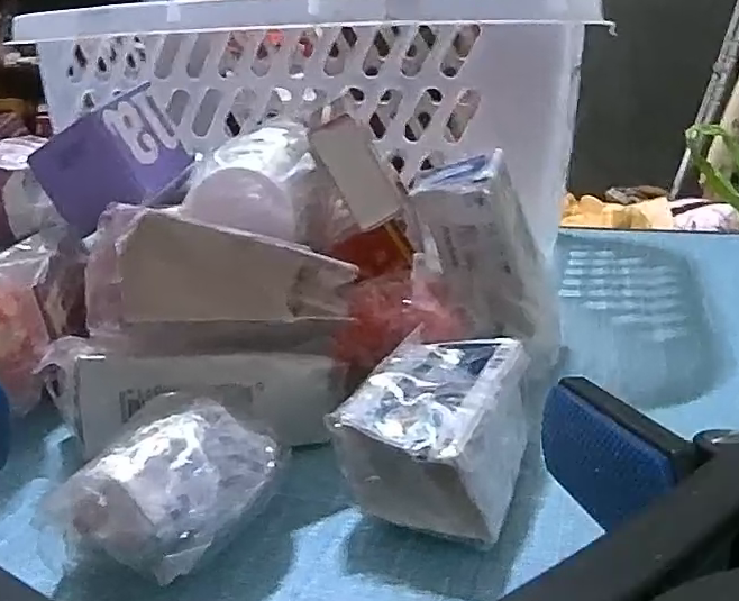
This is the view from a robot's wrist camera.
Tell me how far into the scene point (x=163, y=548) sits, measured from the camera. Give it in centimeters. Approx. 16.1 cm.
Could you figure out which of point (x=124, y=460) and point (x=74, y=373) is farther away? Point (x=74, y=373).
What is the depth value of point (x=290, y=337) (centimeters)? Approx. 22.7 cm.
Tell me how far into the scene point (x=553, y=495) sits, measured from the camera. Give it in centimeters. Approx. 21.0 cm.
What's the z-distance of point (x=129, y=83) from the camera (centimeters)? Approx. 36.3 cm.
